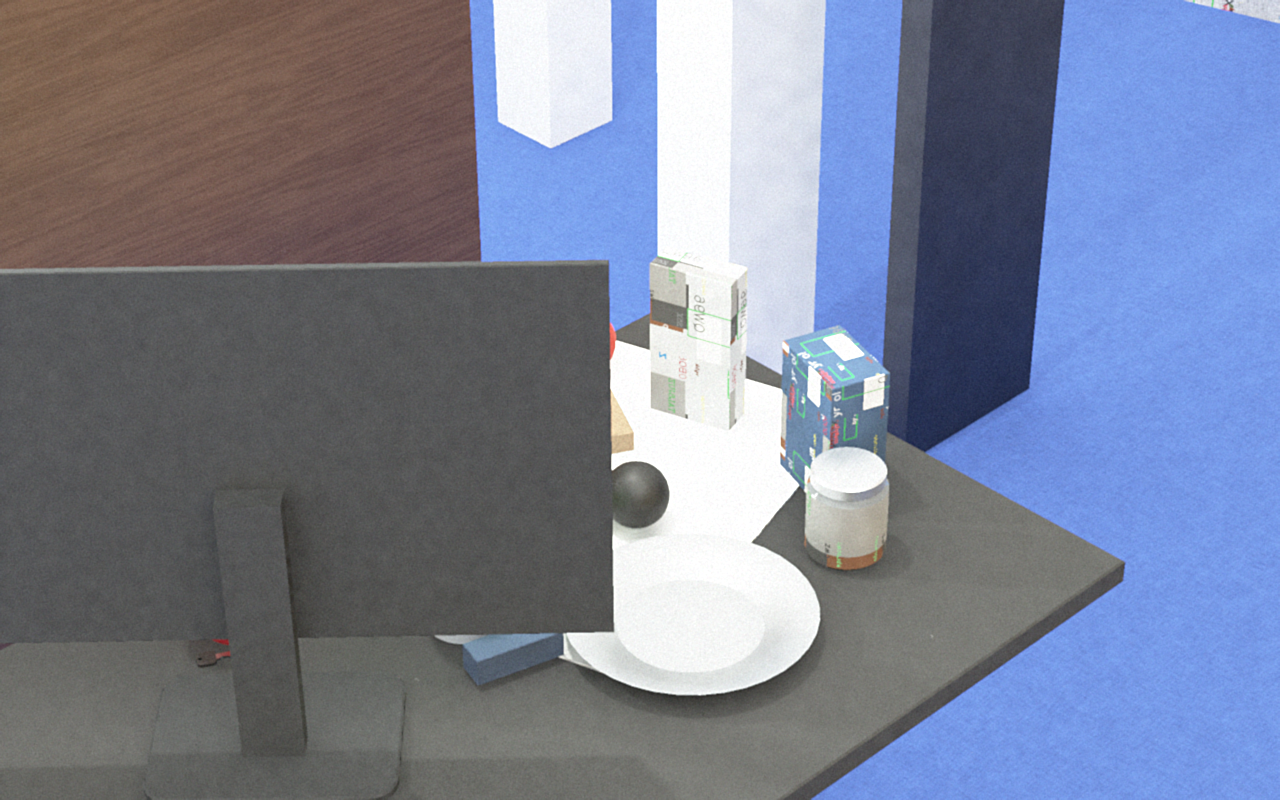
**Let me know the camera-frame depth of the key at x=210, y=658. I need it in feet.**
8.0

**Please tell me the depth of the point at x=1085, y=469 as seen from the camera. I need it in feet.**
13.1

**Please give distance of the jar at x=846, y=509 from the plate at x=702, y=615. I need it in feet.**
0.6

